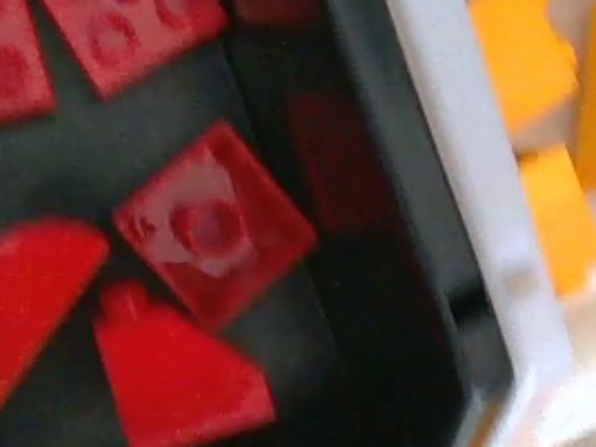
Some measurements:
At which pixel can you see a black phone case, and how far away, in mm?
not visible
What depth does the camera see the black bin located at x=356, y=110 at? Give it in mm. Number only.
137
What's the range from the camera to the spot at x=463, y=145? Give it in mm. Number only.
138
70 millimetres: is the white bin located at x=523, y=354 farther than that from the camera? (yes/no)
yes
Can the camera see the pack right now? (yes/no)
no
